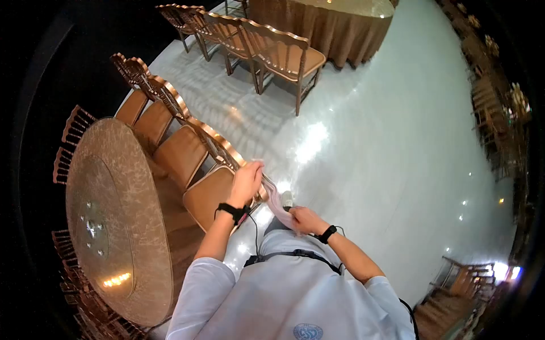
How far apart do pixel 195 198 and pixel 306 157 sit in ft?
3.099

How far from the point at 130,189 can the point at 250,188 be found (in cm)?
72.6

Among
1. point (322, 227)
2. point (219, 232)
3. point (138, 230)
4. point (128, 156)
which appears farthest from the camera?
point (128, 156)

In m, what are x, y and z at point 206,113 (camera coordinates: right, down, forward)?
(-0.632, -0.465, 1.503)

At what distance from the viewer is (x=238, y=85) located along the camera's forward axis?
1.564 meters

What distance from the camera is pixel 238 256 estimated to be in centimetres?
129.5

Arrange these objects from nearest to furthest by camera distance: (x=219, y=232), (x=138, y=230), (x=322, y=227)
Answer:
(x=219, y=232) → (x=322, y=227) → (x=138, y=230)

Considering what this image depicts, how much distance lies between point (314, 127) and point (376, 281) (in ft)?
4.570

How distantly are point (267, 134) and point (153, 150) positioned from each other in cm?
95.6

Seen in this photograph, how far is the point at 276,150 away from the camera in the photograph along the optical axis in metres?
1.486

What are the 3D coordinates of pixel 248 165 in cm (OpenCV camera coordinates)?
(-7.2, 0.7, 47.9)

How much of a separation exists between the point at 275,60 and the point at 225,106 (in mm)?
714

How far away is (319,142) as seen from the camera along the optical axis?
4.923 feet

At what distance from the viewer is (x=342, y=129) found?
1.496 m

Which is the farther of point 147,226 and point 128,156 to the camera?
point 128,156

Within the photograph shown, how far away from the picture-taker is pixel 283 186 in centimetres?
143.4

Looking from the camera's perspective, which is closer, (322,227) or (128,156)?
(322,227)

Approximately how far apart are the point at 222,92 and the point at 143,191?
1.200 meters

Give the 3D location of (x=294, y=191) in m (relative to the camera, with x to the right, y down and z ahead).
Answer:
(0.172, 0.238, 1.465)

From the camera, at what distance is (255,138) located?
1.521 meters

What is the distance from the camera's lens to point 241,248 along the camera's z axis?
1.343 meters

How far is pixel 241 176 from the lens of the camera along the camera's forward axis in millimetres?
459
